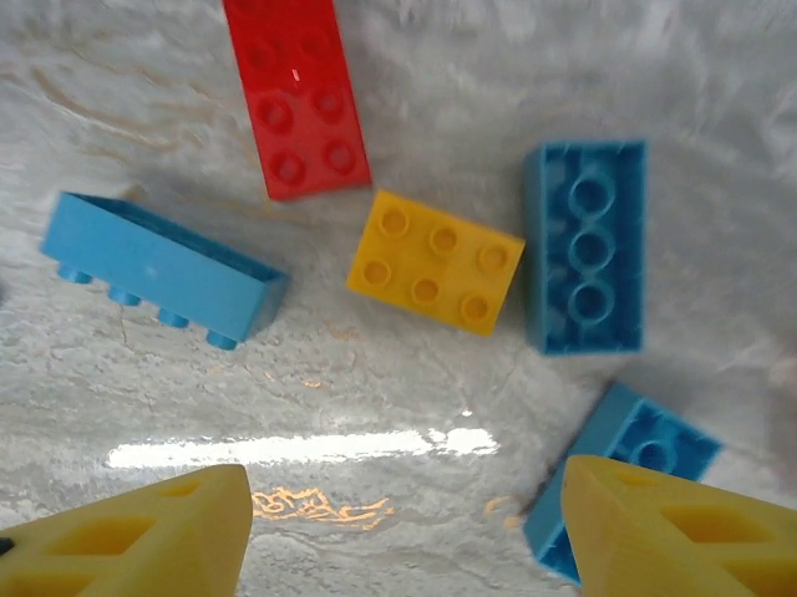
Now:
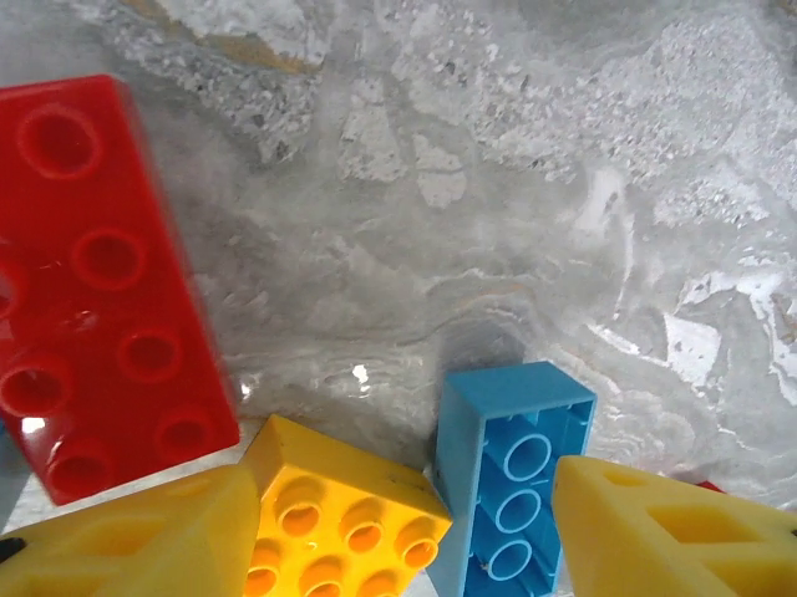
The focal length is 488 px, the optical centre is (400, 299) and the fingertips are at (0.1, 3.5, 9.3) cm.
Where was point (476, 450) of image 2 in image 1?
[540, 180]
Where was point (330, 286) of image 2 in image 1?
[448, 100]
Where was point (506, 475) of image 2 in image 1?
[572, 212]
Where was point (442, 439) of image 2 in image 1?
[526, 211]
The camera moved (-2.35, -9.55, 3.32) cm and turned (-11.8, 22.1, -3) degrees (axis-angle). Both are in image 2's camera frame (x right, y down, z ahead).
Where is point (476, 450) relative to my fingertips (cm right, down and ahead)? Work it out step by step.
In image 1: (540, 180)
Lens distortion: small
Without the rotation = (540, 180) rotated by (11.8, -22.1, 3) degrees = (359, 75)
Shift in y = 75 - 450 = -375 px
Pixels from centre = 75 - 299 = -224 px
Depth = (focal length × move down - pixels from centre × move ahead) / shift = (488 × (-9.55) - (-224) × 3.32) / (-375) = (-4660.4 - (-743.68)) / (-375) = -3916.72 / (-375) = 10.4 cm
Right of the camera = (x - centre x) × depth / focal length = (476 - 400) × 10.4 / 488 = 1.6 cm
Down from the camera = (y - centre y) × depth / focal length = (450 - 299) × 10.4 / 488 = 3.2 cm
Offset = (right, down, depth) - fingertips = (1.6, 3.2, 10.4) - (0.1, 3.5, 9.3) = (1.5, -0.3, 1.1) cm
Between the fingers? maybe
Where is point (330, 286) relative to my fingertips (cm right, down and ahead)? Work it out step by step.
In image 1: (448, 100)
Lens distortion: small
Without the rotation = (448, 100) rotated by (11.8, -22.1, 3) degrees = (265, -43)
Shift in y = -43 - 286 = -329 px
Pixels from centre = -43 - 299 = -342 px
Depth = (focal length × move down - pixels from centre × move ahead) / shift = (488 × (-9.55) - (-342) × 3.32) / (-329) = (-4660.4 - (-1135.44)) / (-329) = -3524.96 / (-329) = 10.7 cm
Right of the camera = (x - centre x) × depth / focal length = (330 - 400) × 10.7 / 488 = -1.5 cm
Down from the camera = (y - centre y) × depth / focal length = (286 - 299) × 10.7 / 488 = -0.3 cm
Offset = (right, down, depth) - fingertips = (-1.5, -0.3, 10.7) - (0.1, 3.5, 9.3) = (-1.6, -3.8, 1.4) cm
Between the fingers? no
